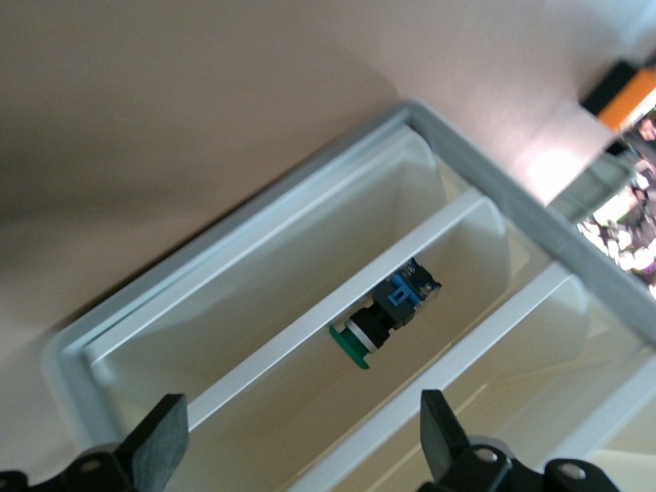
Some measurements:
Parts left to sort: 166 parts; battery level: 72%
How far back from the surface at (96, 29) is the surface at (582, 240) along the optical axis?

Roughly 11.1 centimeters.

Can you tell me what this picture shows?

A gripper's black fingers are above a pale bin with long divided compartments, one of which holds a small black, blue and green part.

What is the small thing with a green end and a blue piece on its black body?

It looks like a push button switch

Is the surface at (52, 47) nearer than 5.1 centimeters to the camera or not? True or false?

False

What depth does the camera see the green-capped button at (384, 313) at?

Maybe 26.4 centimeters.

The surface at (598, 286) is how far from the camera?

It's roughly 24.4 centimeters from the lens.

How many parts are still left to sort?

166 parts

